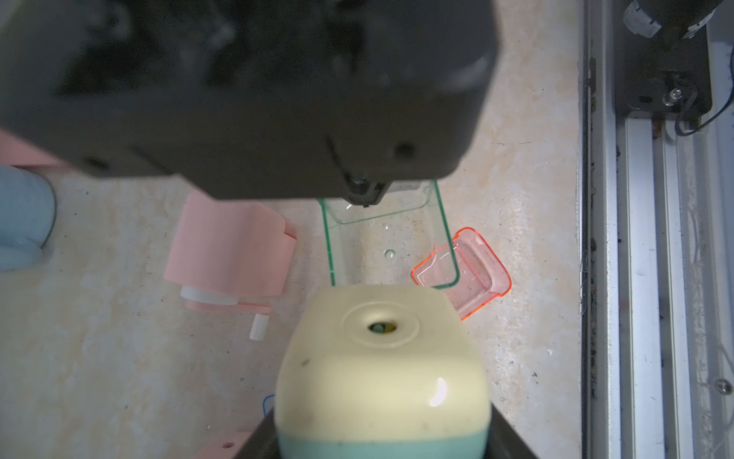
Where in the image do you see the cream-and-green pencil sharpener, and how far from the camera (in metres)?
(380,357), 0.057 metres

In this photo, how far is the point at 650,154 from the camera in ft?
0.741

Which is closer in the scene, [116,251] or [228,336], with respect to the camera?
[228,336]

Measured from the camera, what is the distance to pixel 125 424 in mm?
220

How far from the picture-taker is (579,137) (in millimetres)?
235

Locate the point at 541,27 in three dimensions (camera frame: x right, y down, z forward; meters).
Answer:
(0.166, -0.203, 0.258)

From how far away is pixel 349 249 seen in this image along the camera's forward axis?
229 millimetres

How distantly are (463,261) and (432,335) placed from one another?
0.545 ft

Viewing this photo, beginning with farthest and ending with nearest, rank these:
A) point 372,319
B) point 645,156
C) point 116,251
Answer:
point 116,251 > point 645,156 > point 372,319

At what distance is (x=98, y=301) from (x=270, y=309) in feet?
0.568

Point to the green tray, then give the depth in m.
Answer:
(380, 239), 0.229 m

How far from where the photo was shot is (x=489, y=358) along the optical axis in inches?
8.07

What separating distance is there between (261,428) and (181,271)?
143mm

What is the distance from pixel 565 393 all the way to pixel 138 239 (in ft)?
1.303

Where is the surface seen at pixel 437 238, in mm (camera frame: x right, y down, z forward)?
(54, -3, 225)

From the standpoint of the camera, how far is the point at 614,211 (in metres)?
0.221

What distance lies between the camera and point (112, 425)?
220 millimetres

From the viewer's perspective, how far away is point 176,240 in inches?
6.47

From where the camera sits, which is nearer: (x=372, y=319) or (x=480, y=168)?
(x=372, y=319)
